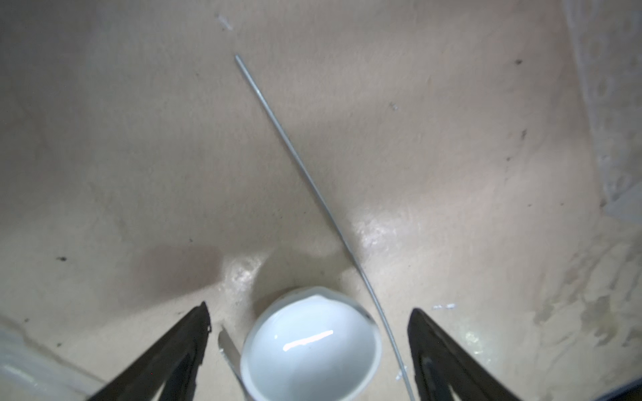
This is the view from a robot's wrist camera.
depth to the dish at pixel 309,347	0.112 m.
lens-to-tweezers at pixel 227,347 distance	0.123 m.
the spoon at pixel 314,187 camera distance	0.109 m.
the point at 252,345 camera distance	0.101 m.
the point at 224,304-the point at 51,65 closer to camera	The point at 51,65.
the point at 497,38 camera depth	0.106 m.
